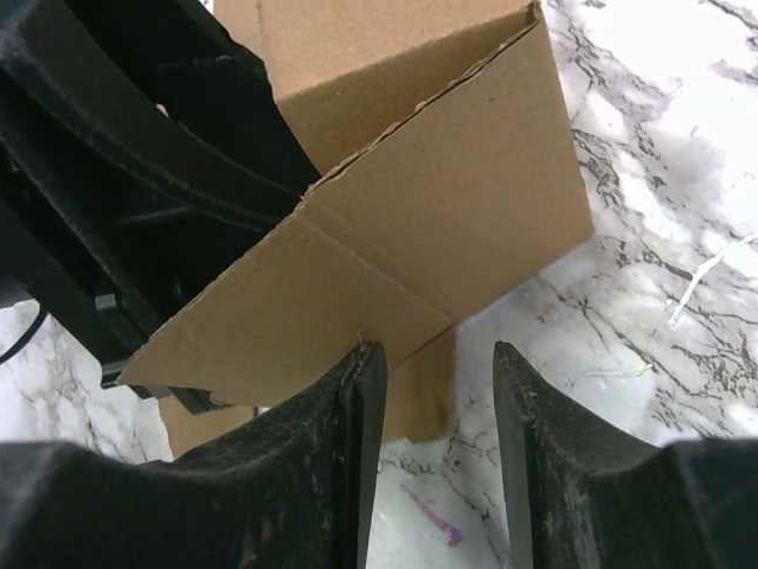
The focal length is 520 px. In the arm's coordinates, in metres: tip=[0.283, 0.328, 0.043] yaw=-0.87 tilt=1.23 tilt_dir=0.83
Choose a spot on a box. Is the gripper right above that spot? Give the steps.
Box: pixel (416, 85)
Spot straight below the gripper: (469, 369)
Gap right in the image ≈ 0.022 m (measured in the arm's xy plane; from this camera angle, the point appears left of the landing spot)
Gap up in the image ≈ 0.035 m
Image right, in the arm's axes = (cos(yaw), sin(yaw)) = (cos(-0.87), sin(-0.87)) = (0.645, -0.764)
Image up, in the arm's axes = (-sin(yaw), cos(yaw)) = (0.764, 0.645)
Move = gap right * image right + gap up * image up = 0.022 * (0.645, -0.764) + 0.035 * (0.764, 0.645) = (0.041, 0.006) m
Target = tip + move = (0.283, 0.328) + (0.041, 0.006) = (0.324, 0.334) m
Length of the move = sqrt(0.041^2 + 0.006^2) = 0.041 m
Lined up (within 0.02 m)? 0.041 >= 0.02, so no
